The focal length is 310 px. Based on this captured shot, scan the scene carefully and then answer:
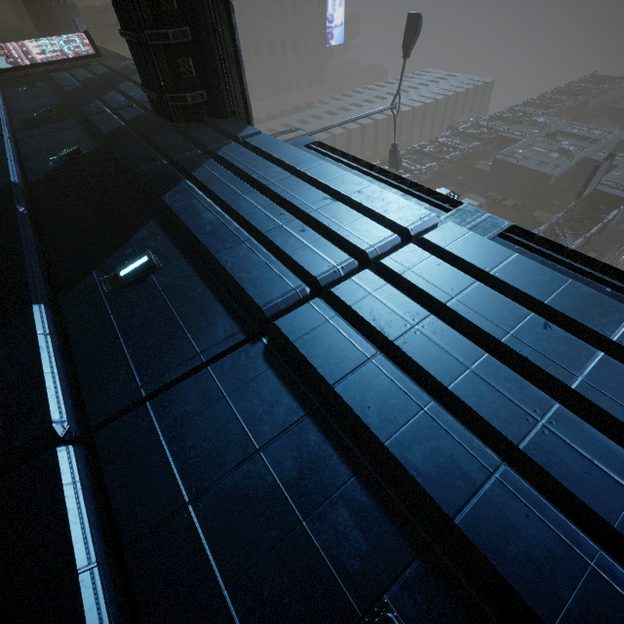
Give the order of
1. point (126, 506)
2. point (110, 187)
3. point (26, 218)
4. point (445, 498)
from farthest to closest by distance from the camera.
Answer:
point (110, 187) → point (26, 218) → point (126, 506) → point (445, 498)

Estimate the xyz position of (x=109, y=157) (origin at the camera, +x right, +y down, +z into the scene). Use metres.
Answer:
(-5.60, -4.28, 8.64)

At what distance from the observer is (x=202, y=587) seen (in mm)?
2443

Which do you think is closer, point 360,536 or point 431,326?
point 360,536

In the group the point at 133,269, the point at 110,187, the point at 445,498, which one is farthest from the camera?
the point at 110,187

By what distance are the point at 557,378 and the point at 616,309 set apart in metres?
1.47

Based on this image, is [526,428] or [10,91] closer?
[526,428]

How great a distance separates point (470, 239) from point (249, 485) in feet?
15.0

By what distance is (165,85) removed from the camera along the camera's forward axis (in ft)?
28.9

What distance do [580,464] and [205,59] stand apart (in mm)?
11320

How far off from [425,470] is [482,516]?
1.63 ft

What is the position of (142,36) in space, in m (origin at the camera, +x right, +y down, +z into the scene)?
(-4.33, -7.05, 7.98)

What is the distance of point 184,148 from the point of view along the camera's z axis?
8.17m

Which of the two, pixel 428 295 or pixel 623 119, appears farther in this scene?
pixel 623 119

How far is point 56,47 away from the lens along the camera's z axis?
79.9 ft

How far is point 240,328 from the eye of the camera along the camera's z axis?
421 centimetres

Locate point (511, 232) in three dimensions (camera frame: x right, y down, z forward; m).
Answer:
(3.76, -1.50, 5.88)

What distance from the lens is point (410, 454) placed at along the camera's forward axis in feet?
9.21

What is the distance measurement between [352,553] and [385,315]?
245 cm

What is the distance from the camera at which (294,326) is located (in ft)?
12.8

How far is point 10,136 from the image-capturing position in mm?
10383

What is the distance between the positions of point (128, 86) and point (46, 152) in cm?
667

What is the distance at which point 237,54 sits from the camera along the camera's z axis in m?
8.34
